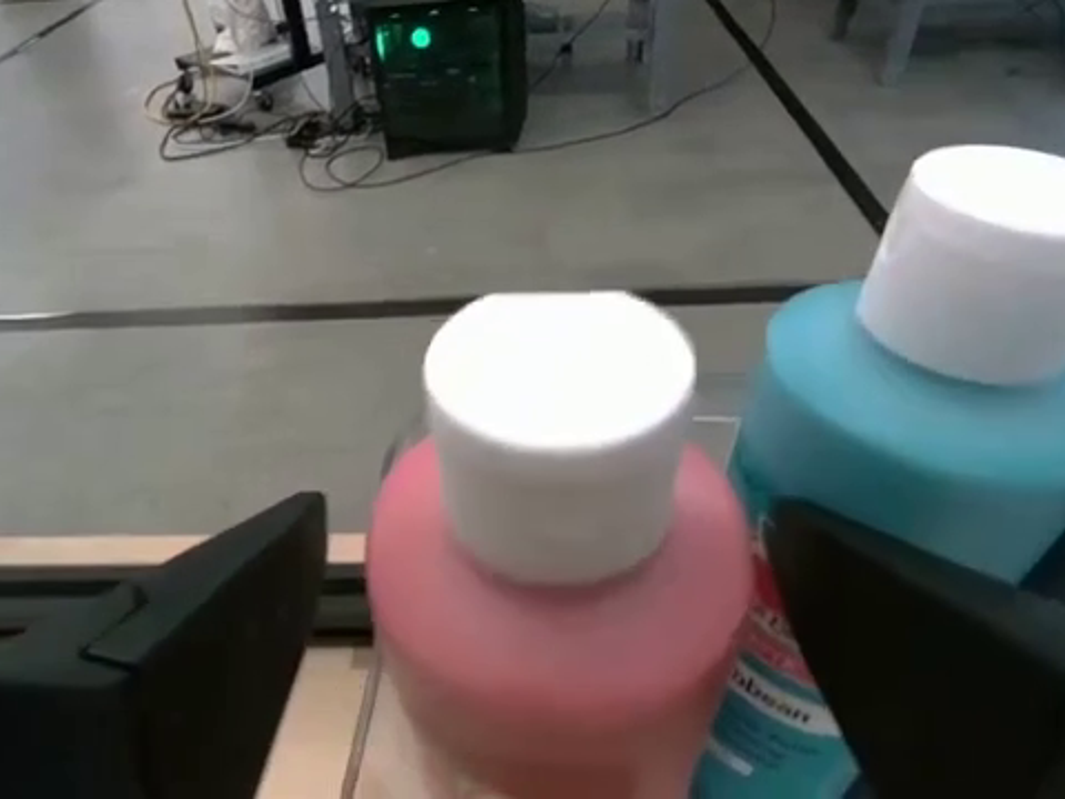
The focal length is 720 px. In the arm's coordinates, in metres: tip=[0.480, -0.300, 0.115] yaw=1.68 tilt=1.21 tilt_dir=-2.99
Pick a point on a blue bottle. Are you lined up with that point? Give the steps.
Blue bottle: pixel (928, 422)
Going straight down, the gripper lands at: (553, 525)
Error right in the picture ≈ 0.044 m
Error up in the picture ≈ -0.008 m (measured in the arm's xy plane; from this camera angle, the point appears above the landing spot)
Picture right, in the arm's axes = (cos(yaw), sin(yaw)) = (cos(1.68), sin(1.68)) = (-0.109, 0.994)
Picture up, in the arm's axes = (-sin(yaw), cos(yaw)) = (-0.994, -0.109)
Move = error right * picture right + error up * picture up = 0.044 * (-0.109, 0.994) + (-0.008) * (-0.994, -0.109) = (0.003, 0.045) m
Goal = tip + move = (0.480, -0.300) + (0.003, 0.045) = (0.483, -0.255) m
Distance to move = sqrt(0.003^2 + 0.045^2) = 0.045 m
Lined up (within 0.02 m)? 0.045 >= 0.02, so no
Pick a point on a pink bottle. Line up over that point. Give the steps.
Pink bottle: pixel (555, 582)
Going straight down, the gripper lands at: (553, 525)
Error right in the picture ≈ 0.000 m
Error up in the picture ≈ -0.022 m
Picture right, in the arm's axes = (cos(yaw), sin(yaw)) = (cos(1.68), sin(1.68)) = (-0.109, 0.994)
Picture up, in the arm's axes = (-sin(yaw), cos(yaw)) = (-0.994, -0.109)
Move = error right * picture right + error up * picture up = 0.000 * (-0.109, 0.994) + (-0.022) * (-0.994, -0.109) = (0.022, 0.002) m
Goal = tip + move = (0.480, -0.300) + (0.022, 0.002) = (0.502, -0.298) m
Distance to move = sqrt(0.022^2 + 0.002^2) = 0.022 m
Lined up before the move (within 0.02 m)? 0.022 >= 0.02, so no
